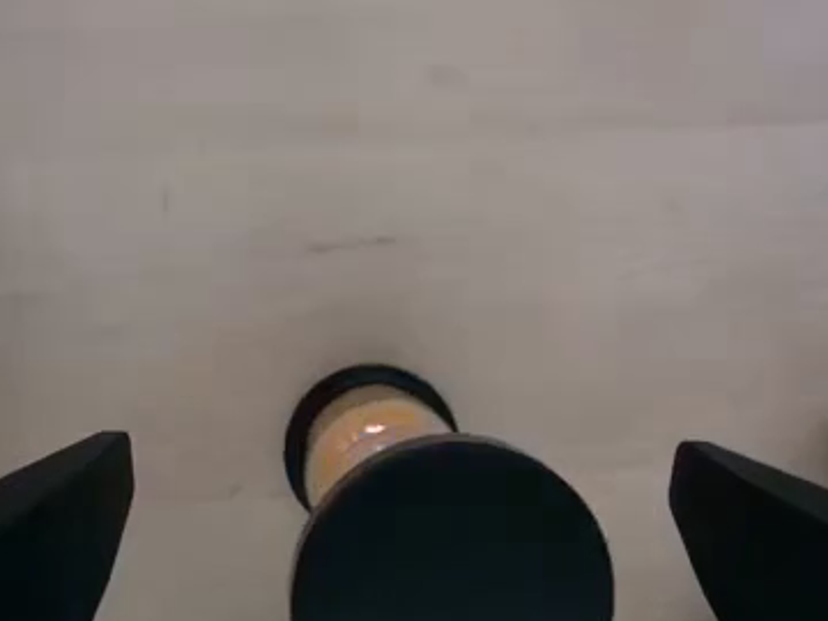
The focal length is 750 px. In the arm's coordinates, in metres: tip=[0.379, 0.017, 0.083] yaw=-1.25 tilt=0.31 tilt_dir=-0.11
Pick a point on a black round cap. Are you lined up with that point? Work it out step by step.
Black round cap: pixel (451, 576)
Going straight down, the gripper lands at: (397, 468)
Error right in the picture ≈ 0.007 m
Error up in the picture ≈ -0.015 m
Picture right, in the arm's axes = (cos(yaw), sin(yaw)) = (cos(-1.25), sin(-1.25)) = (0.315, -0.949)
Picture up, in the arm's axes = (-sin(yaw), cos(yaw)) = (0.949, 0.315)
Move = error right × picture right + error up × picture up = 0.007 × (0.315, -0.949) + (-0.015) × (0.949, 0.315) = (-0.012, -0.011) m
New position = tip + move = (0.379, 0.017) + (-0.012, -0.011) = (0.367, 0.006) m
Distance to move = √((-0.012)² + (-0.011)²) = 0.016 m
Lined up (within 0.02 m)? 0.016 < 0.02, so yes
